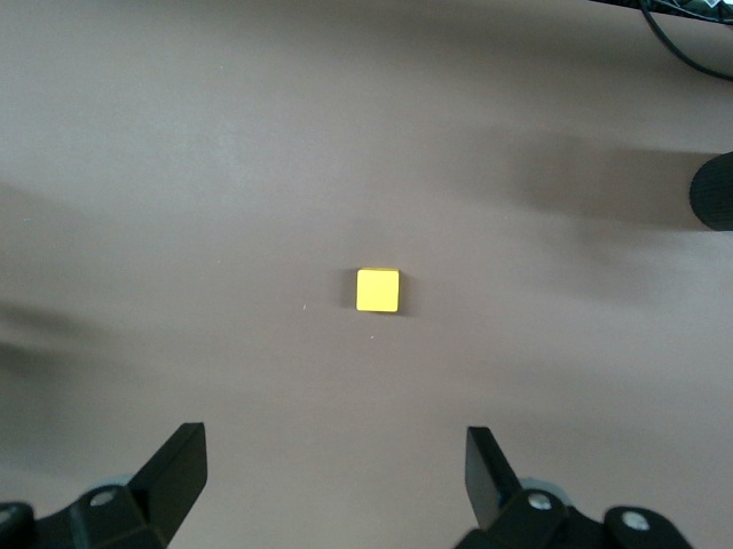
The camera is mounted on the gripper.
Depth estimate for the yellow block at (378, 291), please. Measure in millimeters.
532 millimeters
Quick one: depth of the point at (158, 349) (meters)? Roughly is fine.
0.61 meters
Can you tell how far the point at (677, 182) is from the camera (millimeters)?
549 millimeters
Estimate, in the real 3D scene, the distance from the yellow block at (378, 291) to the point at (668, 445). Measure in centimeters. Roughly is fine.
43 centimeters
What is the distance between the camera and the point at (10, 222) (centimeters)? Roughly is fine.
60 centimeters
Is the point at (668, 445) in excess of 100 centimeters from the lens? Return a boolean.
False
